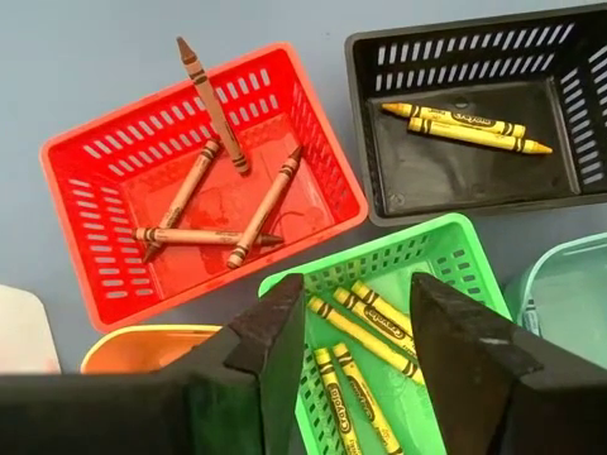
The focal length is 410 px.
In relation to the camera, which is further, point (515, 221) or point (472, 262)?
point (515, 221)

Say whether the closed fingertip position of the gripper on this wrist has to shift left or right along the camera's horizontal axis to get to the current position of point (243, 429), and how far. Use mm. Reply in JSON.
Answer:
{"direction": "left", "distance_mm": 21}

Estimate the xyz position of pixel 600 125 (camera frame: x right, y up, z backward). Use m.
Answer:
(0.176, 0.060, -0.234)

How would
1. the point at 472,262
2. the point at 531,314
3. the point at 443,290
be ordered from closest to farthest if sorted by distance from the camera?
1. the point at 443,290
2. the point at 472,262
3. the point at 531,314

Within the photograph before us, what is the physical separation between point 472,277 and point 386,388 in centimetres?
8.6

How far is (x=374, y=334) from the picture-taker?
24.9 cm

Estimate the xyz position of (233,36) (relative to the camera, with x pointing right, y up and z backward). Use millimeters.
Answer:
(-50, 139, -297)

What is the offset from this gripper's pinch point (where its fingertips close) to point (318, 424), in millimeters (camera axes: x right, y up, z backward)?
(-7, -82, -99)

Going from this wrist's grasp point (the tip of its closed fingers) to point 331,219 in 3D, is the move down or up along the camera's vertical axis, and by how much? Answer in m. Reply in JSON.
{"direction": "up", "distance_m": 0.023}

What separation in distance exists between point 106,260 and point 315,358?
132 millimetres

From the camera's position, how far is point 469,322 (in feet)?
0.24

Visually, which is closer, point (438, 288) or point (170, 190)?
point (438, 288)

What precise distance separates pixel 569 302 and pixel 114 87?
1.103 ft

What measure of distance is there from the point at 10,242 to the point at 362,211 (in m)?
0.24

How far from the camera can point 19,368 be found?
226 millimetres

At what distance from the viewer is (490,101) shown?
0.881ft

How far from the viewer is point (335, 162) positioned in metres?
0.22

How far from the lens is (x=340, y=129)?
0.910ft

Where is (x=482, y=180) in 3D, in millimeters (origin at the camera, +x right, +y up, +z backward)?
(115, 31, -259)

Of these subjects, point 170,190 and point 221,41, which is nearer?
point 170,190

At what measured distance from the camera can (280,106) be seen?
27.1 centimetres

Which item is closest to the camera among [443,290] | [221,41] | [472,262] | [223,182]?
[443,290]

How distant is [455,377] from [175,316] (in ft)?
0.72

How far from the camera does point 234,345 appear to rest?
66mm

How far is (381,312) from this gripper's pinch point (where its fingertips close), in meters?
0.14

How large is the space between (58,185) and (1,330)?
0.275 feet

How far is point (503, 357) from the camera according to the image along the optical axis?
0.06 meters
